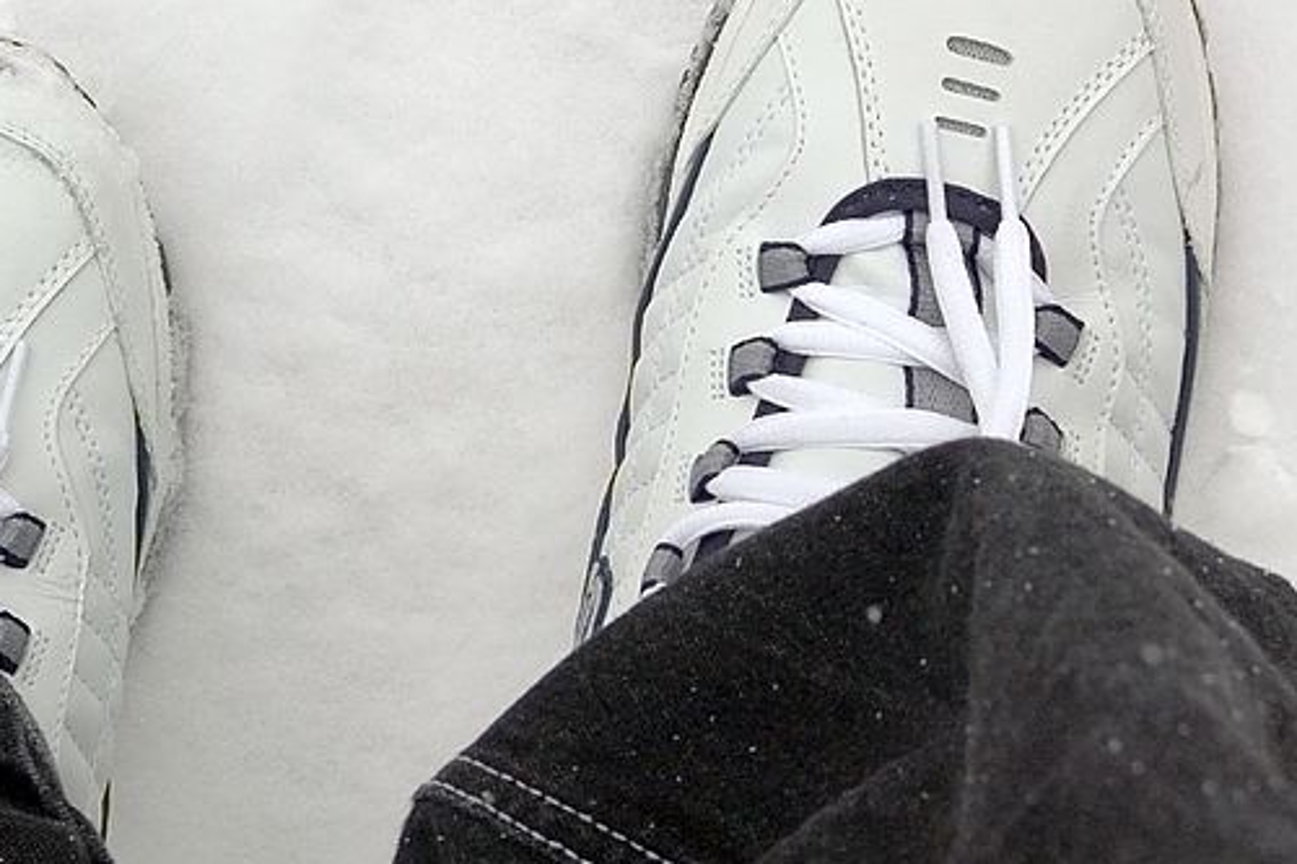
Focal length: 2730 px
Input: Distance, the spot at (x=66, y=470) to the white sneaker at (x=904, y=188)?
Output: 17.6 cm
Input: How much is the distance from the shoe tongue at (x=875, y=374) to the white shoelace at (x=893, y=346)?
Output: 0.7 cm
Input: The spot at (x=846, y=330) to the spot at (x=6, y=19), how far?
Output: 18.5 cm
Input: How far is the shoe tongue at (x=875, y=374) from where the picture was taken?
Output: 52.4 cm
